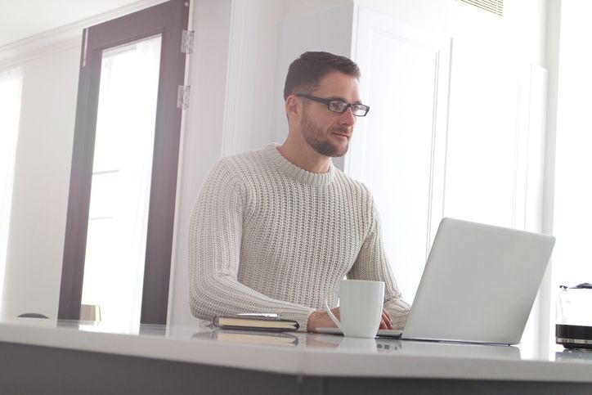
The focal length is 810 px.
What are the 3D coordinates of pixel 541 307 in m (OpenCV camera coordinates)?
(1.26, 0.56, 4.12)

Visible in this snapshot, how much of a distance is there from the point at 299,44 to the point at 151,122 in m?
1.55

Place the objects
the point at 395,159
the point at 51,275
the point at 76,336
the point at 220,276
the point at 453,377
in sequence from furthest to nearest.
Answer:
1. the point at 51,275
2. the point at 395,159
3. the point at 220,276
4. the point at 76,336
5. the point at 453,377

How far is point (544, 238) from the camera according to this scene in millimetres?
1642

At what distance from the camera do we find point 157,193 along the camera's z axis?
374 centimetres

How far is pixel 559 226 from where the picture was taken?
4.11 meters

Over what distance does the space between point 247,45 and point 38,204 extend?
3.04 meters

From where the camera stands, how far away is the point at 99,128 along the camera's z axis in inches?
165

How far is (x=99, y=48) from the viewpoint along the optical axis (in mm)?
4152

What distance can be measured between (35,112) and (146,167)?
6.50 ft

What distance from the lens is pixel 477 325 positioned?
62.5 inches

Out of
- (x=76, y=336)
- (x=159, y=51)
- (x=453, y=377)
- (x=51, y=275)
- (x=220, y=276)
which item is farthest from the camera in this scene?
(x=51, y=275)

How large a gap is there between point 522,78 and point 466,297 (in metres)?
2.76

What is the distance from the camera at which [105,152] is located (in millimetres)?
4352

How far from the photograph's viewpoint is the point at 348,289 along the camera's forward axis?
1409 millimetres

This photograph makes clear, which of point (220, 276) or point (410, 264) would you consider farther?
point (410, 264)

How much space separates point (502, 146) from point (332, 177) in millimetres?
1764

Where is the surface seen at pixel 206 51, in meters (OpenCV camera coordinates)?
(-0.40, -0.66, 3.63)

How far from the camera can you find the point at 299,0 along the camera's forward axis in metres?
3.60

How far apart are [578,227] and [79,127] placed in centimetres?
263

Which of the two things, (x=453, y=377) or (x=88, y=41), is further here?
(x=88, y=41)

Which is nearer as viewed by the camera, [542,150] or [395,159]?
[395,159]

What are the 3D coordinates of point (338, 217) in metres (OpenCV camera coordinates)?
(0.12, 0.06, 2.38)
